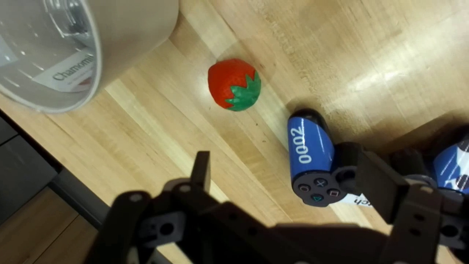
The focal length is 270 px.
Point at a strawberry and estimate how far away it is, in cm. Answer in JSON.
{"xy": [234, 85], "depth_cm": 21.3}
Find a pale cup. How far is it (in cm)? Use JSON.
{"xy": [142, 29], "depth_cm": 17.4}
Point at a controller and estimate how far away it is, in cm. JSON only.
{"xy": [311, 150], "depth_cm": 22.9}
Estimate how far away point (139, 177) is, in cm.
36.6
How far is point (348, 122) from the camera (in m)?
0.247
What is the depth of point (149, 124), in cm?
31.0
